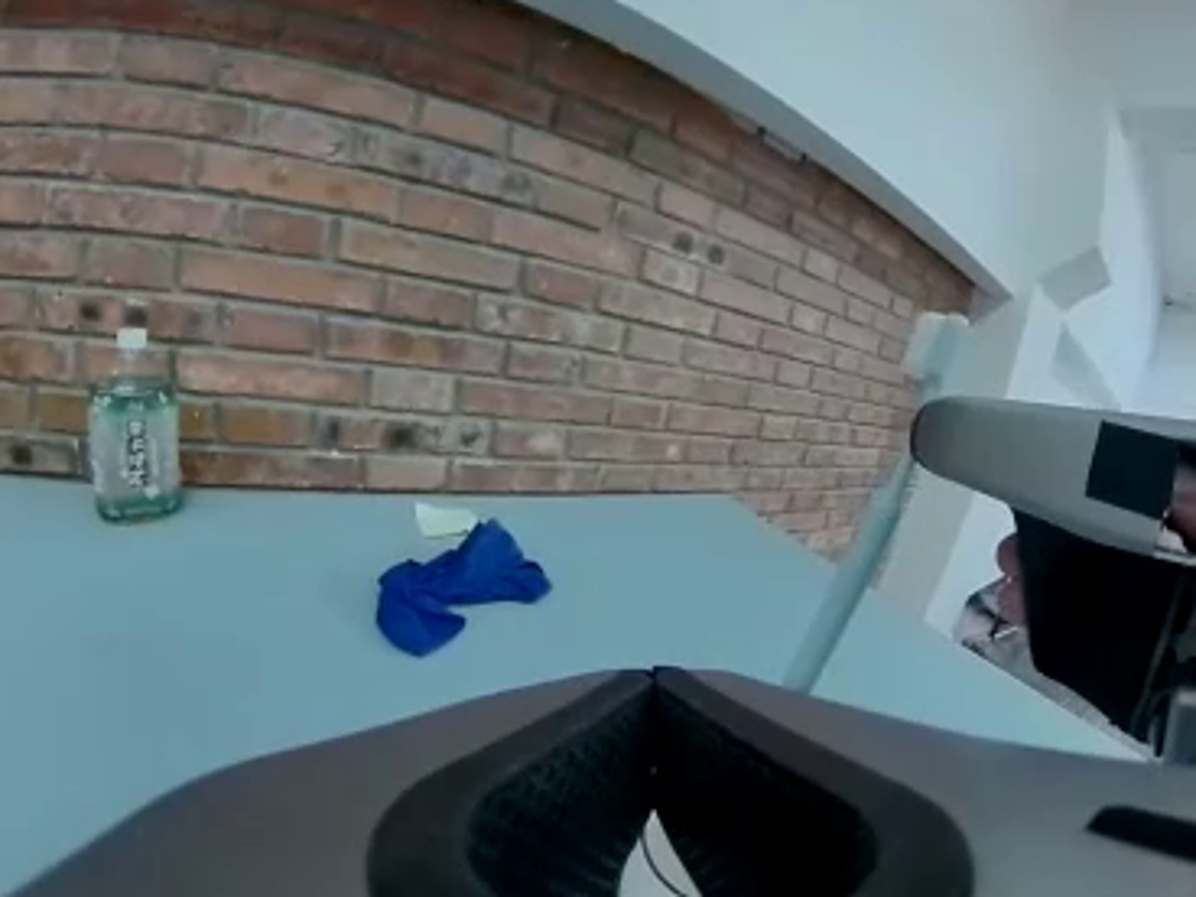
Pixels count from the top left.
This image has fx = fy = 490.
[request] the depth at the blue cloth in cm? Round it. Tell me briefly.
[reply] From the lens, the blue cloth is about 42 cm away.
